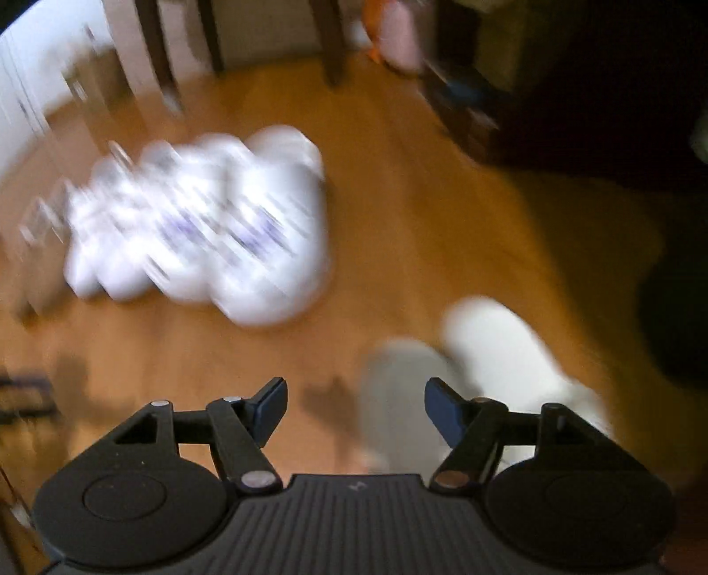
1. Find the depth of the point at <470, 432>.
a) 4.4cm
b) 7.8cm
b) 7.8cm
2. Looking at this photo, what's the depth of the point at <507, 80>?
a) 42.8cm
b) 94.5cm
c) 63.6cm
a) 42.8cm
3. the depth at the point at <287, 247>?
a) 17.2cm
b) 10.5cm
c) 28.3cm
c) 28.3cm
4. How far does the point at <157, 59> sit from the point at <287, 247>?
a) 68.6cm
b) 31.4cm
a) 68.6cm
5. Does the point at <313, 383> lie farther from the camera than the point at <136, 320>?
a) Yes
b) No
b) No
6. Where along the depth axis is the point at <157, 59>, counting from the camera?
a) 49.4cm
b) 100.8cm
a) 49.4cm
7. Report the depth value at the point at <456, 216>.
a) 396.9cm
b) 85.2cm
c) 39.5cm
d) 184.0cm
c) 39.5cm
